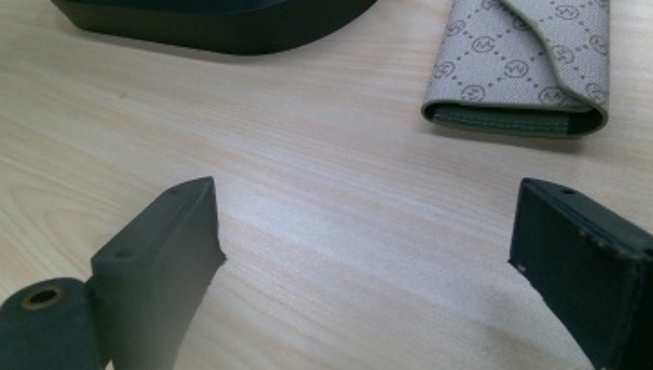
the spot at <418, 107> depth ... 17.7 centimetres
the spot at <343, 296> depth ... 14.5 centimetres
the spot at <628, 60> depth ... 16.0 centimetres
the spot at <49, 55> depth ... 29.6 centimetres
